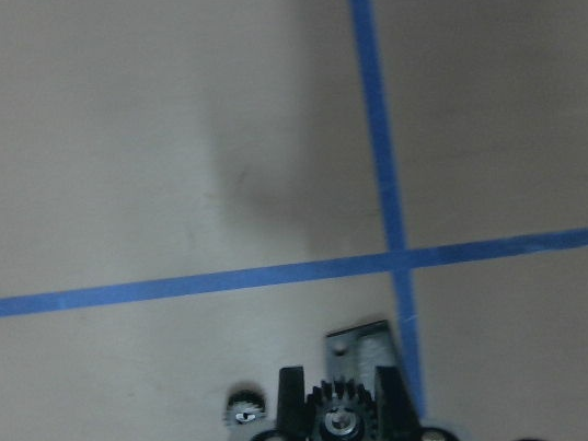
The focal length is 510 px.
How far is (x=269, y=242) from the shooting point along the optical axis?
253 mm

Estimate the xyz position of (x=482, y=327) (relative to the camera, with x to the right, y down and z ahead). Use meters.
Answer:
(0.098, 0.056, 0.265)

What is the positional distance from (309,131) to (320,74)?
0.03 metres

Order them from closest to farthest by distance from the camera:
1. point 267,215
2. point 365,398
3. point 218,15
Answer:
point 365,398 → point 218,15 → point 267,215

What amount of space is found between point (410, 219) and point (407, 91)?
62 mm

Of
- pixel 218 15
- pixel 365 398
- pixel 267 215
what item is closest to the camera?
pixel 365 398

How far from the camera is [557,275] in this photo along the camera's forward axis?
0.851 ft

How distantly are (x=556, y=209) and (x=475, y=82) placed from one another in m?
0.08

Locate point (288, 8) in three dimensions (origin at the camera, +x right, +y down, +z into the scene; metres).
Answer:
(-0.002, -0.096, 0.230)

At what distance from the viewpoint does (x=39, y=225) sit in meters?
0.25

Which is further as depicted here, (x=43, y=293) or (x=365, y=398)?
(x=43, y=293)

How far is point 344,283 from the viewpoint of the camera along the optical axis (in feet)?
0.85

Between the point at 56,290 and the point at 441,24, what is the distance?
22.7cm

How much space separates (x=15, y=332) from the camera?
261mm

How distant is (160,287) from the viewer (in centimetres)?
25.7

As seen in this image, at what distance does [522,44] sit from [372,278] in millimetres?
132

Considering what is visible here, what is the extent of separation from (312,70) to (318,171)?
0.155 feet

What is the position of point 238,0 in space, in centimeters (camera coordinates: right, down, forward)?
(-2.5, -9.9, 22.9)

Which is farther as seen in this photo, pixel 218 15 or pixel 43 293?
pixel 43 293

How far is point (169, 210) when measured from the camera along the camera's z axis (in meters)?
0.25

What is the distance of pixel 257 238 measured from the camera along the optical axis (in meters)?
0.25

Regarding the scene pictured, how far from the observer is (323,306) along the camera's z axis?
26.1 centimetres
